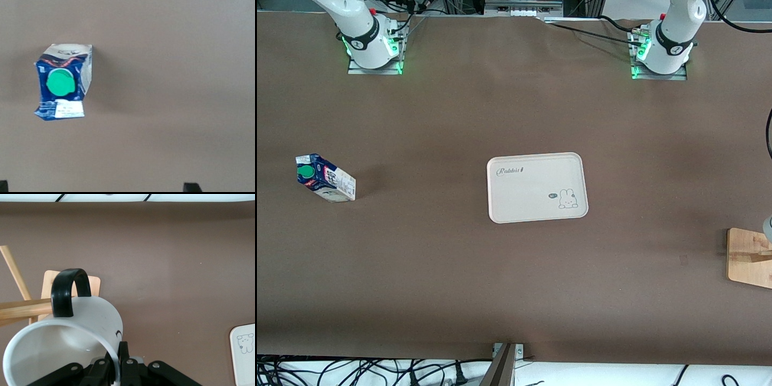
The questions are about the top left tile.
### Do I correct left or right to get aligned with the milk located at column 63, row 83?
left

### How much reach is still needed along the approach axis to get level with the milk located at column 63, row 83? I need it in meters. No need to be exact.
0.18

